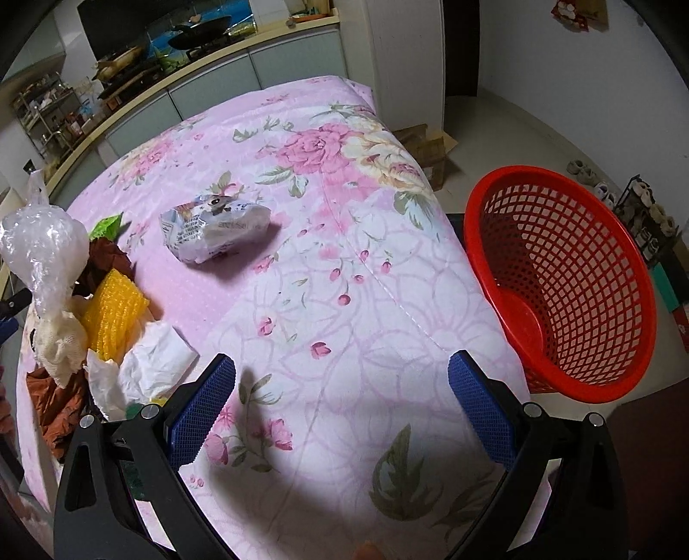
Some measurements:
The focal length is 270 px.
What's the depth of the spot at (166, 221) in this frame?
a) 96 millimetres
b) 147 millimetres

b

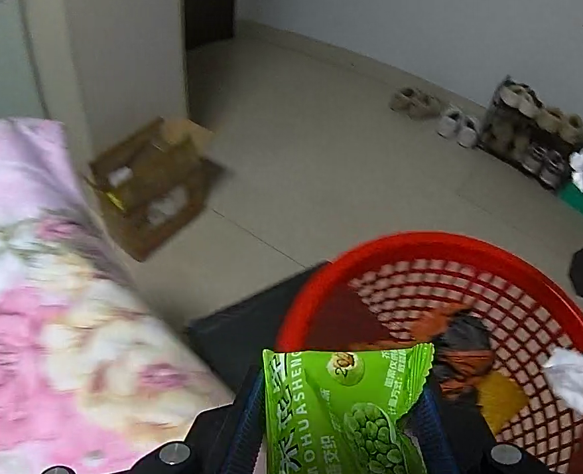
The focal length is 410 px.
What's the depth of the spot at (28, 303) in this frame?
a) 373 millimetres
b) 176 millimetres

b

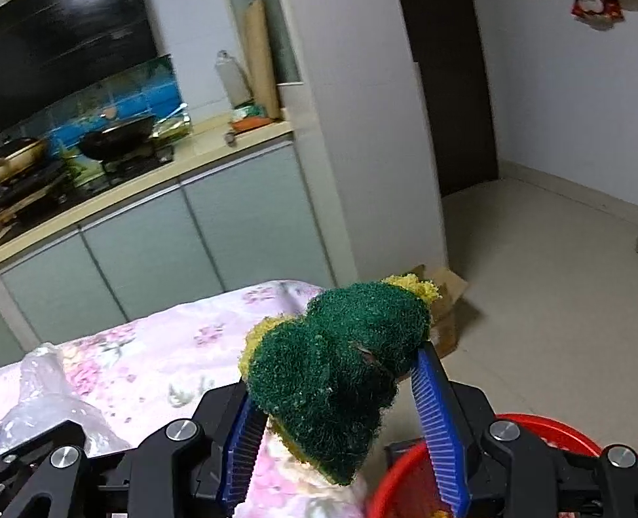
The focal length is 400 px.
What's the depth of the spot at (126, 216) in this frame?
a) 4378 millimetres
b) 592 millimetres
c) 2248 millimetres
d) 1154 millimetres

d

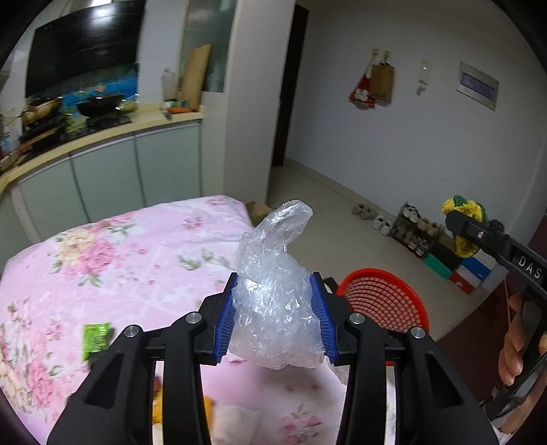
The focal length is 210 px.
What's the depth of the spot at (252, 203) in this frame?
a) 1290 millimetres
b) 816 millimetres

a

